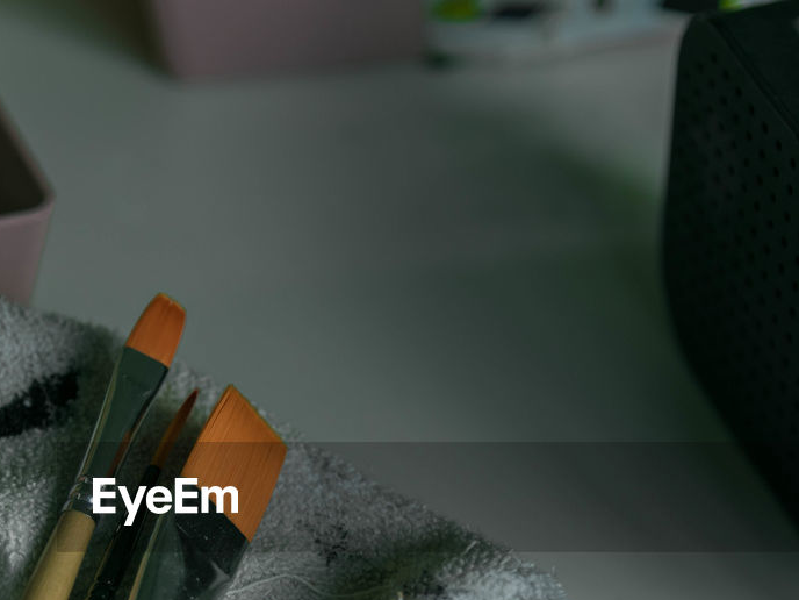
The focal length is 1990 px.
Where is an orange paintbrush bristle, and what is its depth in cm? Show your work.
Position in the image: (238, 458)
Edges: (225, 391), (252, 540)
Span in pixels = sqrt((252 - 225)^2 + (540 - 391)^2) = 151 px
Real span ≈ 2.7 cm
Distance from the camera = focal length * real span / span in pixels = 1990 * 2.7 / 151 = 35.6 cm
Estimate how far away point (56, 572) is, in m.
0.349
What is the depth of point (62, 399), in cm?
38.6
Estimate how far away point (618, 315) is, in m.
0.471
